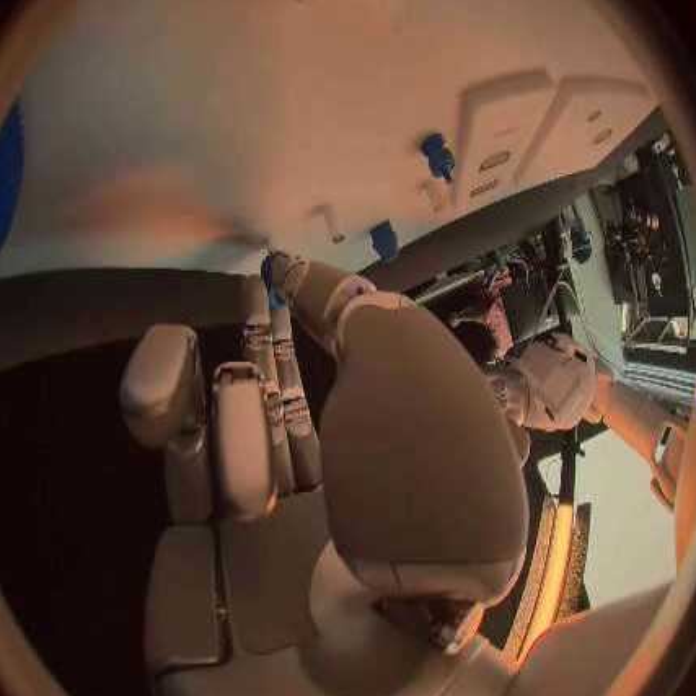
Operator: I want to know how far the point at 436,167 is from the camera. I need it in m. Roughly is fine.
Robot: 0.10 meters.
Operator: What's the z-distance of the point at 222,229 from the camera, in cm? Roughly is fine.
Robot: 10 centimeters.
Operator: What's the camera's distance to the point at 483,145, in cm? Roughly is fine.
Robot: 10 centimeters.
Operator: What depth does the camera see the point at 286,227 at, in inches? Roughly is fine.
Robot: 5 inches.
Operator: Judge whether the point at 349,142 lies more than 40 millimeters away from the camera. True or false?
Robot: True.
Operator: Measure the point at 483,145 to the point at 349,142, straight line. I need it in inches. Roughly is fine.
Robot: 3 inches.
